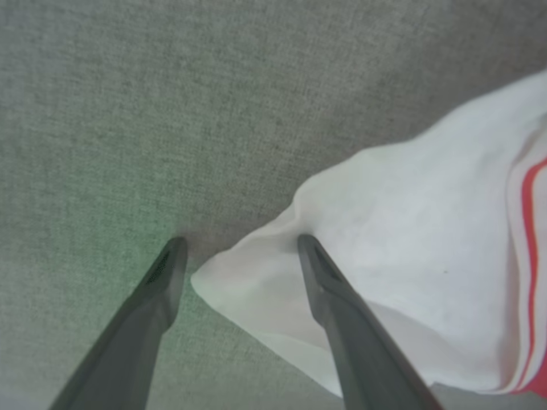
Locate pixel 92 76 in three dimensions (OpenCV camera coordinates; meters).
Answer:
(-0.053, -0.038, 0.077)

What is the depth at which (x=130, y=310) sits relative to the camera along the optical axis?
0.067 meters

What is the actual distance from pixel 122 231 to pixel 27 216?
33mm

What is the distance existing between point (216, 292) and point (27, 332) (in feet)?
0.279

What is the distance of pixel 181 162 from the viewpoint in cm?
8.8

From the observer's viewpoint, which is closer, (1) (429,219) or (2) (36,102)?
(2) (36,102)

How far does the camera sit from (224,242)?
9.9 centimetres

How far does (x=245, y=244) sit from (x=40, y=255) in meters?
0.076

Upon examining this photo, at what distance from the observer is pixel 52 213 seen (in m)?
0.088

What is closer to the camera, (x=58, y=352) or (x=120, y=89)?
(x=120, y=89)

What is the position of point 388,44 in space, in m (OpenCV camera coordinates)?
(0.034, -0.048, 0.086)

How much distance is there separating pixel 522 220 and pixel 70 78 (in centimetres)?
15.8

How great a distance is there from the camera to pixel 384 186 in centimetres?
9.8

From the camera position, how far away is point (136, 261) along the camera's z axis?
9.7 centimetres

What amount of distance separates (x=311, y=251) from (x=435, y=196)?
0.158 ft

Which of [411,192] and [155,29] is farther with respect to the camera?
[411,192]

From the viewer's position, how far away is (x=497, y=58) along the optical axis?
0.092 metres

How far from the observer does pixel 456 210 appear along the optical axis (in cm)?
10.4

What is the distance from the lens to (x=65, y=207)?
88mm

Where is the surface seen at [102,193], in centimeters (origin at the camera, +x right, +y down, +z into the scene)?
(-5.7, -0.4, 8.8)

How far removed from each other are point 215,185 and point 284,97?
0.035 m
